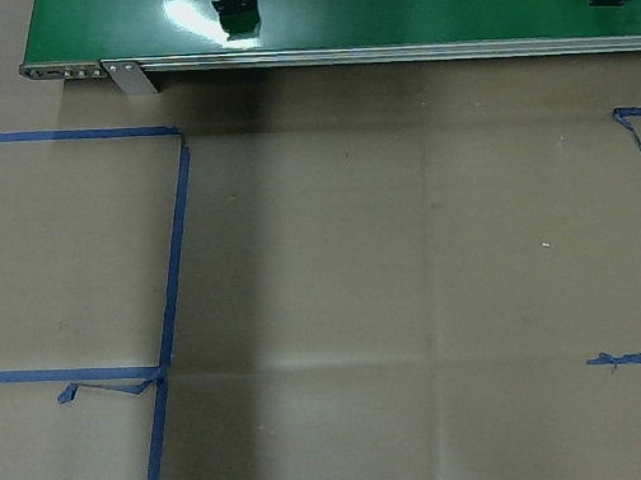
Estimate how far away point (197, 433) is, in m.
0.772
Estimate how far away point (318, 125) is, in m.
0.891
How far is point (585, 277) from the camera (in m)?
0.809
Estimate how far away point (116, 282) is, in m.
0.834
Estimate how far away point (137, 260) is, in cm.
84.0
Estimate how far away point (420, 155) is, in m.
0.871
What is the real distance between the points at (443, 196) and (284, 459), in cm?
27.5
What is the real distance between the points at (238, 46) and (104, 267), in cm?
24.5
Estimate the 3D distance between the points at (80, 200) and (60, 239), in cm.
4.2
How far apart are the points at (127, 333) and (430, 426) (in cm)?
28.8
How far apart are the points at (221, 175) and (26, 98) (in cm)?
23.0
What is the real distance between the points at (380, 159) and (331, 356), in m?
0.194
